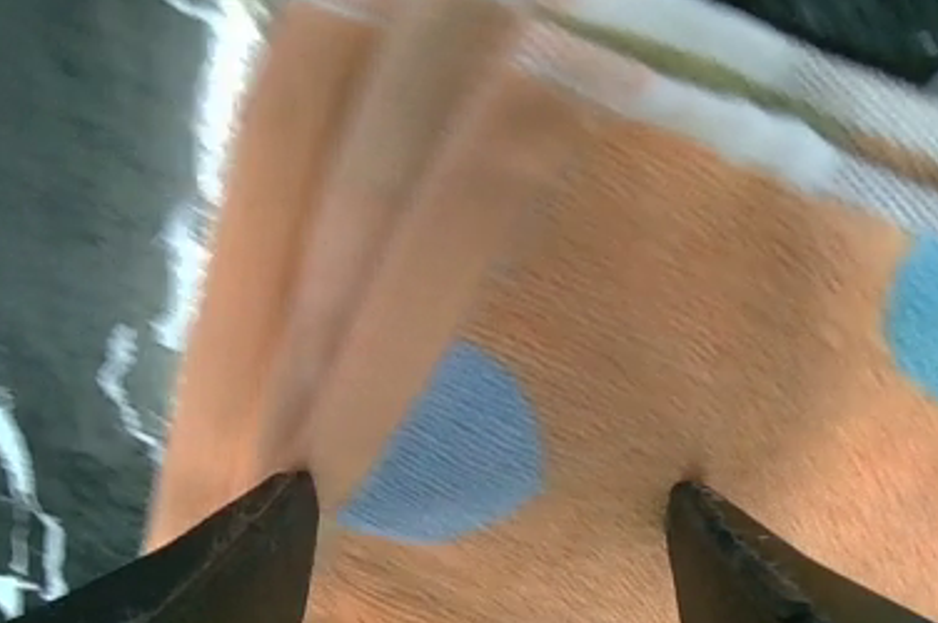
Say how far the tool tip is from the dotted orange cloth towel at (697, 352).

roughly 4.0 cm

